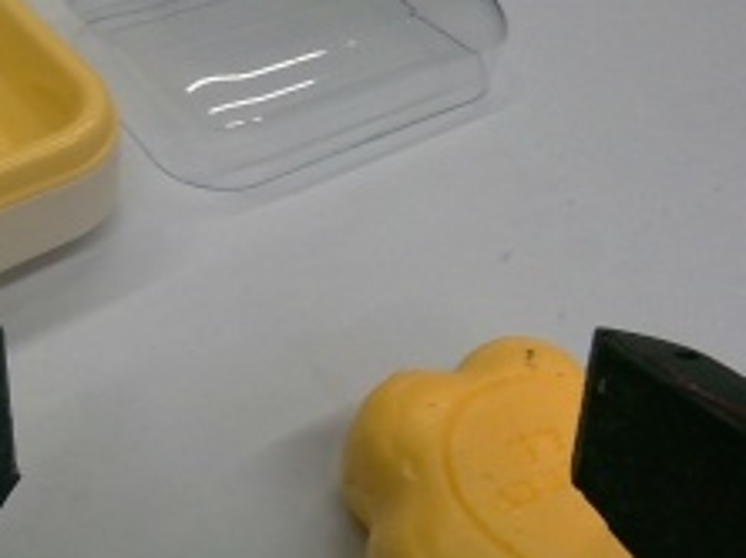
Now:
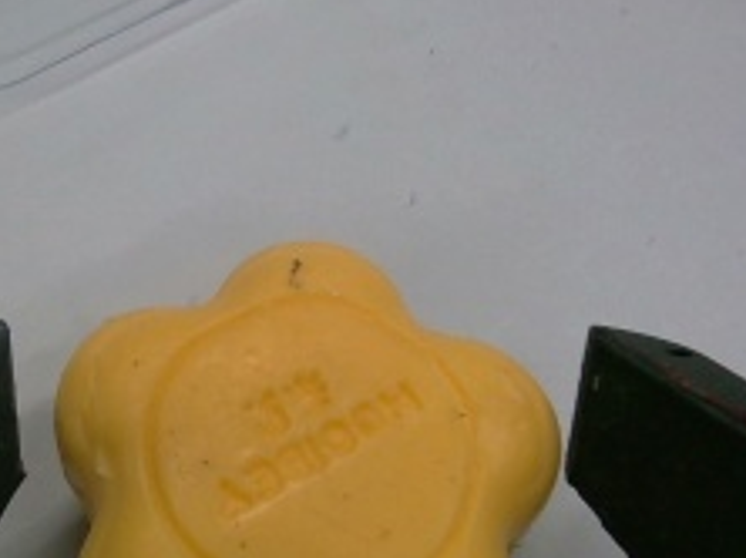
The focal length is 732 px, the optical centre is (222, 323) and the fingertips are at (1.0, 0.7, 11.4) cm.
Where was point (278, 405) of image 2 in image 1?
[529, 445]
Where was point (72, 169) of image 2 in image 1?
[305, 259]
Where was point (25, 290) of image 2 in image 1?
[275, 346]
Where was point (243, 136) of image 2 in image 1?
[431, 251]
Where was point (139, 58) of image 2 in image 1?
[353, 180]
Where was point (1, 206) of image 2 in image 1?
[253, 280]
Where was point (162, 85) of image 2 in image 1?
[370, 203]
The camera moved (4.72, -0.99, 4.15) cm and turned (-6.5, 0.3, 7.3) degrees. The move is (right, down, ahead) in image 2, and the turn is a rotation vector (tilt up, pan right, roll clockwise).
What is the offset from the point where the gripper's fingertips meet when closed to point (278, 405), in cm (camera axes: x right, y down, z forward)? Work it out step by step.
Match in image 1: (529, 445)
Lens distortion: small
Without the rotation = (529, 445) rotated by (6.5, -0.3, -7.3) degrees = (529, 322)
Disparity in x = 529 − 278 = 251 px
Pixels from centre = 529 − 222 = 307 px
Depth = (focal length × move right − pixels from centre × move ahead) ÷ disparity = (732 × 4.72 − 307 × 4.15) ÷ 251 = (3455.04 − 1274.05) ÷ 251 = 2180.99 ÷ 251 = 8.7 cm
Right of the camera = (x − centre x) × depth ÷ focal length = (278 − 222) × 8.7 ÷ 732 = 0.7 cm
Down from the camera = (y − centre y) × depth ÷ focal length = (405 − 323) × 8.7 ÷ 732 = 1.0 cm
Offset = (right, down, depth) − fingertips = (0.7, 1.0, 8.7) − (1.0, 0.7, 11.4) = (-0.3, 0.3, -2.7) cm
If I closed now, would that point be between the fingertips? maybe
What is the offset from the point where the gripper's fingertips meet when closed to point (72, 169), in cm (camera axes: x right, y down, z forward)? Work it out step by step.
Match in image 1: (305, 259)
Lens distortion: small
Without the rotation = (305, 259) rotated by (6.5, -0.3, -7.3) degrees = (288, 164)
Disparity in x = 288 − 72 = 216 px
Pixels from centre = 288 − 222 = 66 px
Depth = (focal length × move right − pixels from centre × move ahead) ÷ disparity = (732 × 4.72 − 66 × 4.15) ÷ 216 = (3455.04 − 273.9) ÷ 216 = 3181.14 ÷ 216 = 14.7 cm
Right of the camera = (x − centre x) × depth ÷ focal length = (72 − 222) × 14.7 ÷ 732 = -3.0 cm
Down from the camera = (y − centre y) × depth ÷ focal length = (169 − 323) × 14.7 ÷ 732 = -3.1 cm
Offset = (right, down, depth) − fingertips = (-3.0, -3.1, 14.7) − (1.0, 0.7, 11.4) = (-4.0, -3.8, 3.3) cm
If I closed now, would that point be between the fingertips? no
